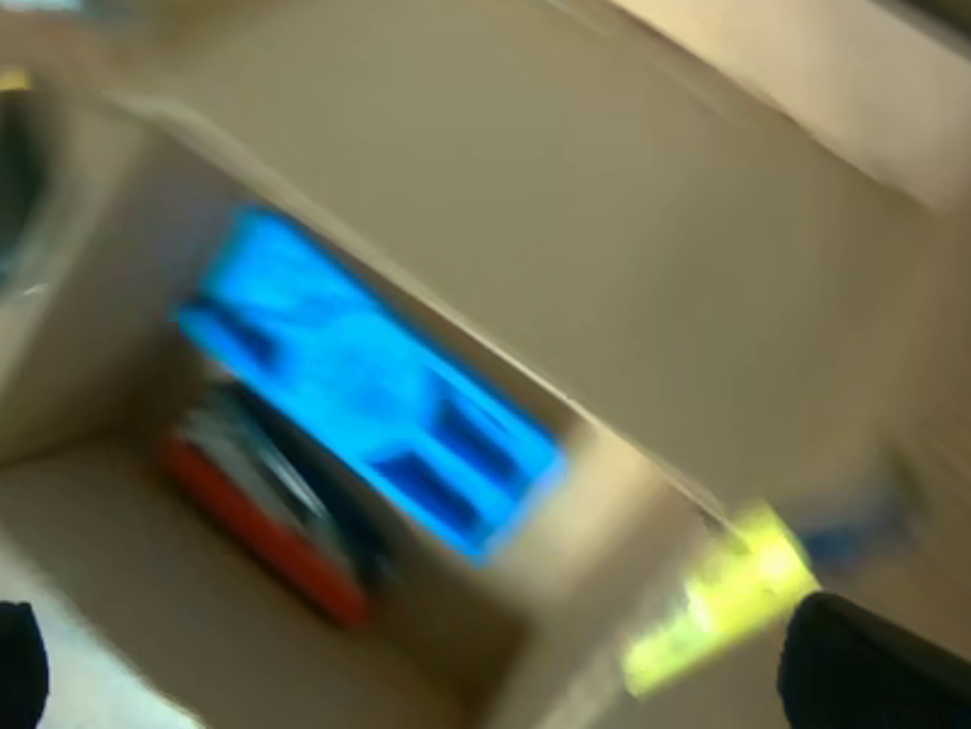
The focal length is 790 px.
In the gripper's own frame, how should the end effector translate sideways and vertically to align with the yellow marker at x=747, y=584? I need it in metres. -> 0.08 m right; 0.05 m down.
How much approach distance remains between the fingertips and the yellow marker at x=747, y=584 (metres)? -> Approximately 0.08 m.
